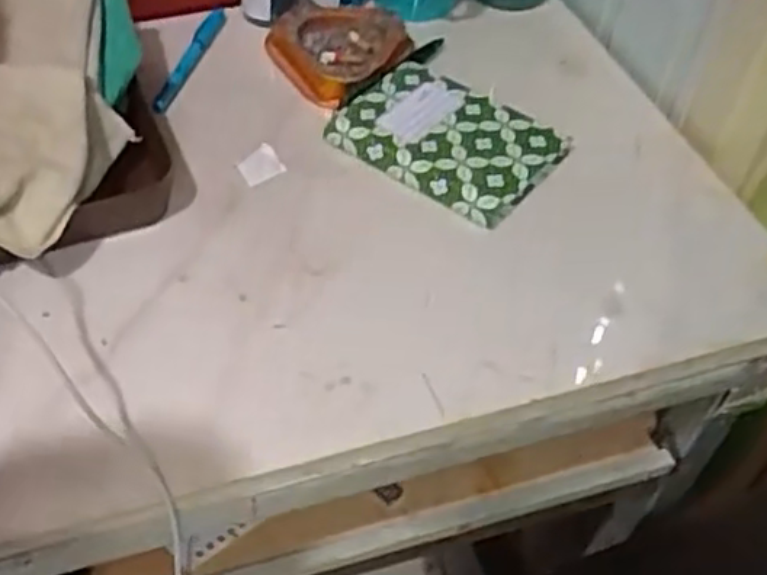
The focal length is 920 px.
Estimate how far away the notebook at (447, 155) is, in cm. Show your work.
Opposite edges: (357, 95), (532, 191)
Real span ≈ 14.8 cm
Apparent span = sqrt((532 - 357)^2 + (191 - 95)^2) = 200 px
Depth = focal length * real span / apparent span = 920 * 14.8 / 200 = 68.1 cm
